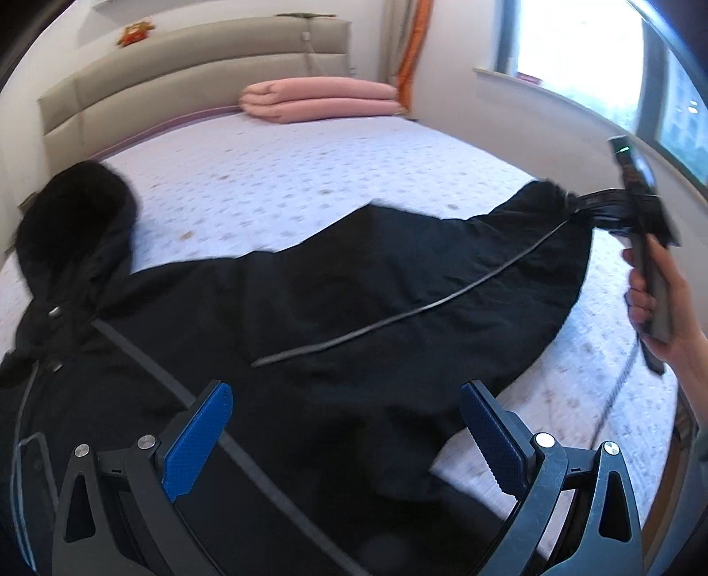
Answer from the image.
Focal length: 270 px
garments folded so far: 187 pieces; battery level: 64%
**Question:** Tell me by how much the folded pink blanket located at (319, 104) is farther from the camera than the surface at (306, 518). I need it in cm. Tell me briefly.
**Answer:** 74.7 cm more distance.

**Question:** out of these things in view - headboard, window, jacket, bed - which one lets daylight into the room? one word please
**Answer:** window

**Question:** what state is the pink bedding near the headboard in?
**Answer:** folded up neatly

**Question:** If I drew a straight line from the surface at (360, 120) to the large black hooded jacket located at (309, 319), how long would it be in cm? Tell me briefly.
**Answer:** 104.0 cm or so.

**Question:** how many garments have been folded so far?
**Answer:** 187 pieces have been folded so far.

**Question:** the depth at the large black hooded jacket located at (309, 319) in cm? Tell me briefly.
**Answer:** I'd estimate 19.4 cm.

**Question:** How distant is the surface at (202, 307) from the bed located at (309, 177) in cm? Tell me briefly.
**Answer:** 36.0 cm or so.

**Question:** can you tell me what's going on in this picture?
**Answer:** a black jacket with grey piping is spread out over a bed with a pale patterned cover. a hand on the right is holding a dark gripper tool at the end of one sleeve, and two gripper fingers with blue pads show at the bottom. behind it all there's a padded headboard, some pink bedding and a bright window.

